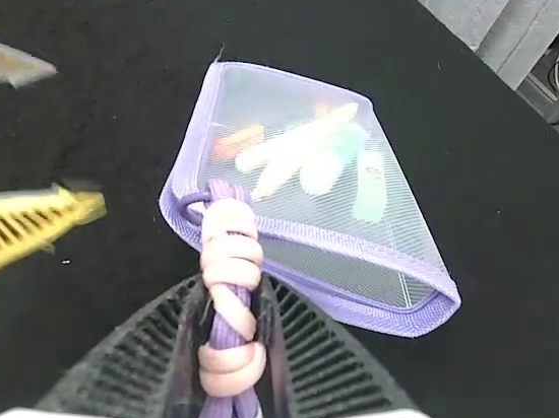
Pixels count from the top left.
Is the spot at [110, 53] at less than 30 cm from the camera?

no

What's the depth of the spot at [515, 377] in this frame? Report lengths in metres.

0.324 m, roughly.

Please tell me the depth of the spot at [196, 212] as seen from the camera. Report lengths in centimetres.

It's roughly 16.7 cm from the lens.

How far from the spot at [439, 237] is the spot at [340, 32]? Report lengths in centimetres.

approx 20.5 cm

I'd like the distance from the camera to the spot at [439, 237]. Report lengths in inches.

Roughly 14.0 in from the viewpoint.

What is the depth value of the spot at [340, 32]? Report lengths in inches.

It's 16.5 in away.

